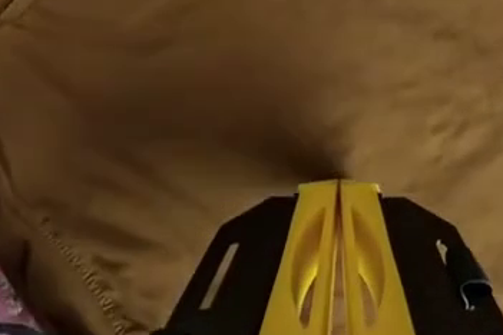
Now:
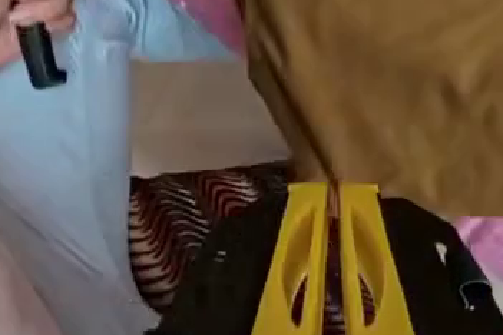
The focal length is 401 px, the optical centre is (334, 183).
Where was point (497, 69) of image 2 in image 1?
out of view
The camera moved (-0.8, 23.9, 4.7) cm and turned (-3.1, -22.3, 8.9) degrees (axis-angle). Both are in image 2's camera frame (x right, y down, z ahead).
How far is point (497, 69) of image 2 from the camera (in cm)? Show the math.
Match in image 1: out of view, so can't triangulate
Depth by eye: about 16.4 cm
